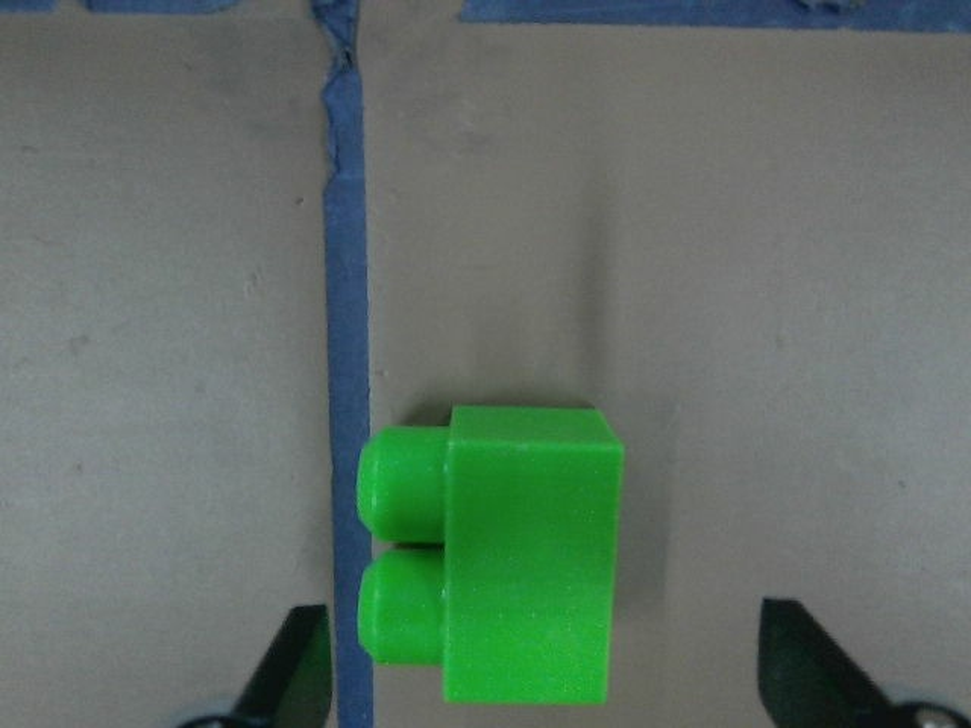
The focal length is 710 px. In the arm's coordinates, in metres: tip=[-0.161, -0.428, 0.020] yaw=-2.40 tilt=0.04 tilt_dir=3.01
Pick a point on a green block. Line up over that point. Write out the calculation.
Green block: pixel (507, 492)
Spot straight below the gripper: (540, 617)
Gap right in the picture ≈ -0.007 m
Gap up in the picture ≈ 0.031 m
Picture right, in the arm's axes = (cos(yaw), sin(yaw)) = (cos(-2.40), sin(-2.40)) = (-0.737, -0.675)
Picture up, in the arm's axes = (-sin(yaw), cos(yaw)) = (0.675, -0.737)
Move = gap right * picture right + gap up * picture up = -0.007 * (-0.737, -0.675) + 0.031 * (0.675, -0.737) = (0.026, -0.018) m
Target = tip + move = (-0.161, -0.428) + (0.026, -0.018) = (-0.135, -0.446) m
Distance to move = sqrt(0.026^2 + (-0.018)^2) = 0.032 m
Already lined up (within 0.02 m)? 0.032 >= 0.02, so no
